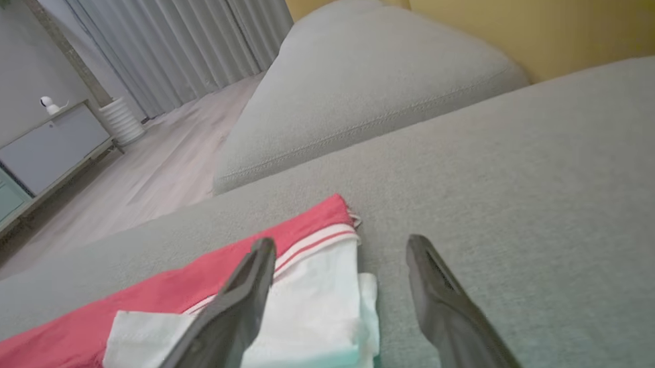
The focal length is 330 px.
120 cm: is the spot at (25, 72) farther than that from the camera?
yes
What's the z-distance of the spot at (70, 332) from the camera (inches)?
9 in
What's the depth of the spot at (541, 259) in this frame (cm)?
16 cm
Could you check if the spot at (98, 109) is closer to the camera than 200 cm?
no
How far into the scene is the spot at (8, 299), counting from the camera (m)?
0.38 m
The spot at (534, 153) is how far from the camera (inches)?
9 in
